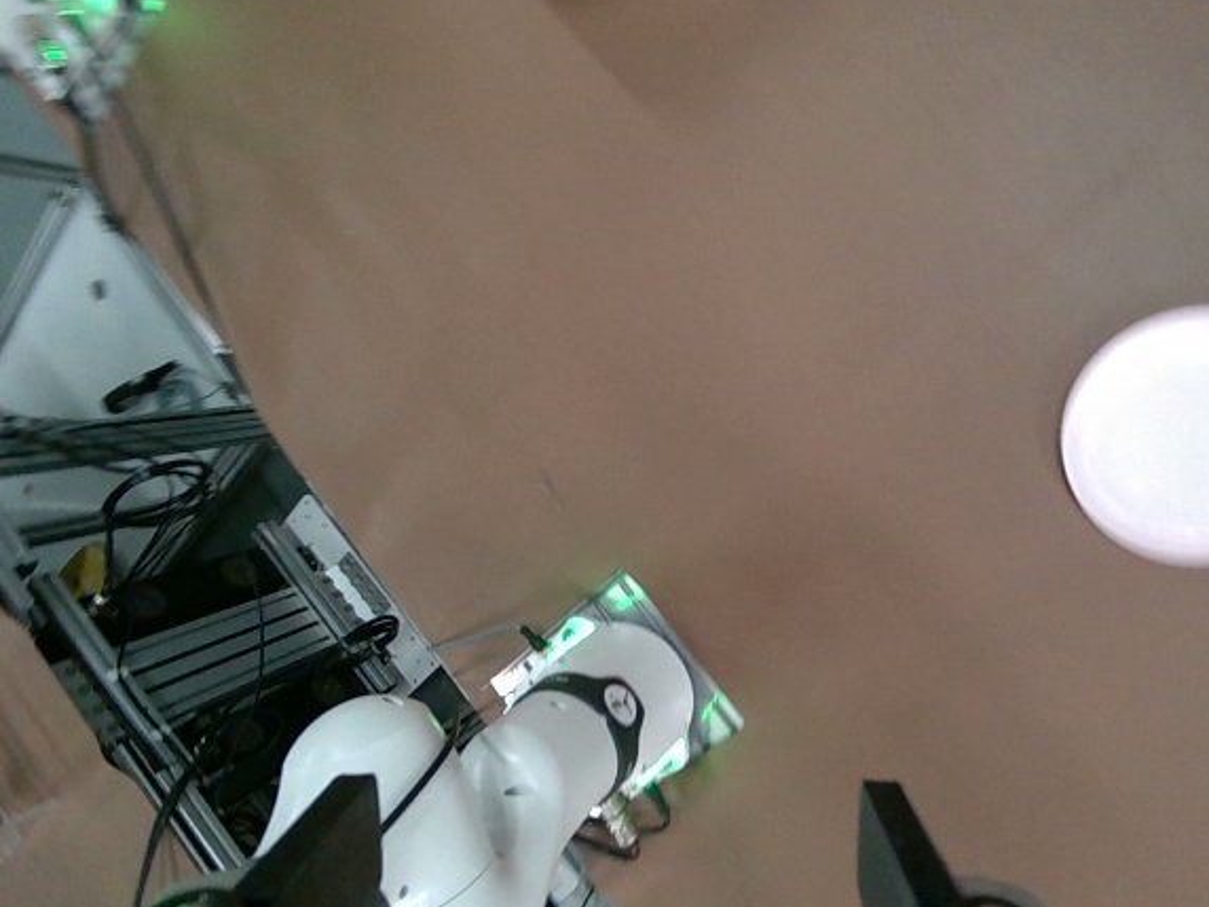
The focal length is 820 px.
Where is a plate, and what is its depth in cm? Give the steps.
Pixel: (1205, 423)
Opposite edges: (1206, 307), (1206, 565)
Size in the image = 565 - 307 = 258 px
Actual size ≈ 19.2 cm
Distance = focal length · actual size / size in the image = 820 · 19.2 / 258 = 61.0 cm
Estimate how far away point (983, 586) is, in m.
0.696
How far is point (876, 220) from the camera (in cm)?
67.7
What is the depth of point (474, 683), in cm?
93.2
